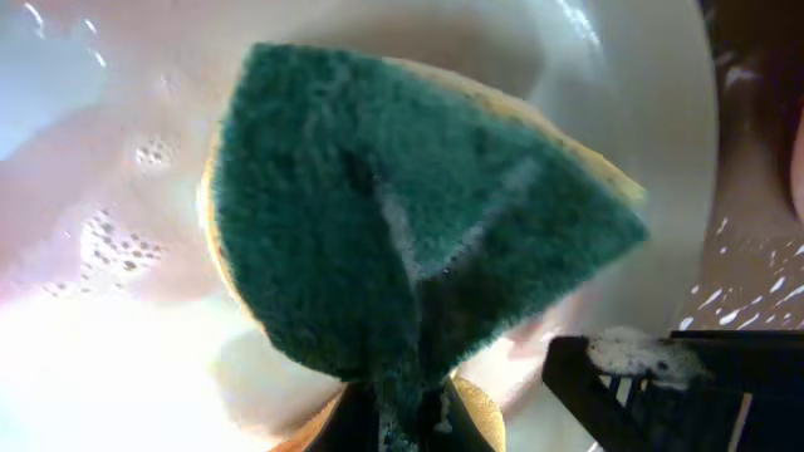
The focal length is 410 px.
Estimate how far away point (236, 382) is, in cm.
10.2
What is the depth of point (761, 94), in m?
0.136
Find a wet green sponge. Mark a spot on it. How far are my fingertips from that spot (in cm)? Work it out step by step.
Where the fingertips would meet: at (398, 371), depth ≈ 9.5 cm
Wet green sponge: at (415, 221), depth ≈ 7.4 cm
Forward = object depth - fingertip depth = 7.4 - 9.5 = -2.1 cm
Right of the fingertips ≈ 0.3 cm
Down from the fingertips ≈ -3.5 cm
Straight-line distance = sqrt(forward^2 + right^2 + down^2) = sqrt((-2.1)^2 + 0.3^2 + (-3.5)^2) = 4.1 cm
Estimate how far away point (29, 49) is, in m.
0.066
